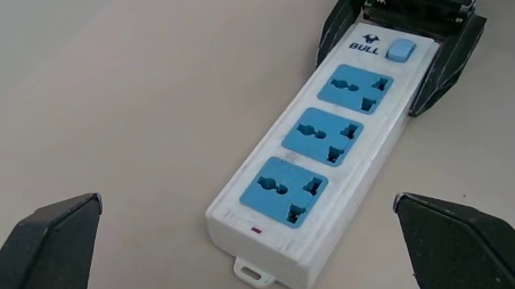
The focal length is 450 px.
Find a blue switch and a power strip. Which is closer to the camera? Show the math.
Blue switch: at (402, 48), depth ≈ 26.6 cm
Power strip: at (284, 211), depth ≈ 21.9 cm
Depths: 21.9 < 26.6
Answer: power strip
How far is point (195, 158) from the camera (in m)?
0.29
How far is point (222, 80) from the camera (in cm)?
32.3
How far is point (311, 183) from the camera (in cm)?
22.7
